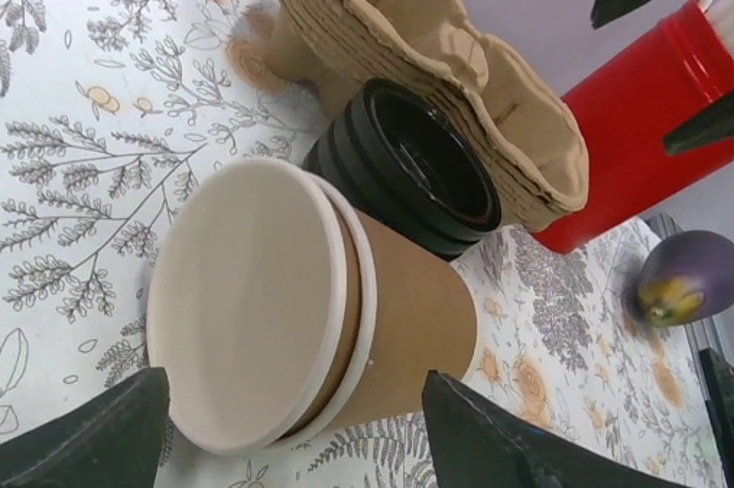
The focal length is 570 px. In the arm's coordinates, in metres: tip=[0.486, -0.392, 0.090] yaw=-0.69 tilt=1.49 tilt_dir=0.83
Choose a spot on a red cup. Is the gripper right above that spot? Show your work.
Red cup: pixel (676, 70)
Where the gripper would land: (295, 382)
Gap right in the image ≈ 0.221 m
Gap up in the image ≈ 0.245 m
Image right, in the arm's axes = (cos(yaw), sin(yaw)) = (cos(-0.69), sin(-0.69)) = (0.771, -0.637)
Image up, in the arm's axes = (-sin(yaw), cos(yaw)) = (0.637, 0.771)
Move = gap right × image right + gap up × image up = 0.221 × (0.771, -0.637) + 0.245 × (0.637, 0.771) = (0.326, 0.048) m
Goal = tip + move = (0.486, -0.392) + (0.326, 0.048) = (0.812, -0.344) m
Distance to move = √(0.326² + 0.048²) = 0.330 m
Lined up (within 0.02 m)? 0.330 ≥ 0.02, so no
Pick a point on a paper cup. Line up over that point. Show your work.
Paper cup: pixel (256, 283)
Where the gripper would land: (295, 382)
Gap right in the image ≈ -0.012 m
Gap up in the image ≈ 0.030 m
Image right, in the arm's axes = (cos(yaw), sin(yaw)) = (cos(-0.69), sin(-0.69)) = (0.771, -0.637)
Image up, in the arm's axes = (-sin(yaw), cos(yaw)) = (0.637, 0.771)
Move = gap right × image right + gap up × image up = -0.012 × (0.771, -0.637) + 0.030 × (0.637, 0.771) = (0.010, 0.031) m
Goal = tip + move = (0.486, -0.392) + (0.010, 0.031) = (0.496, -0.361) m
Distance to move = √(0.010² + 0.031²) = 0.033 m
Already lined up (within 0.02 m)? 0.033 ≥ 0.02, so no
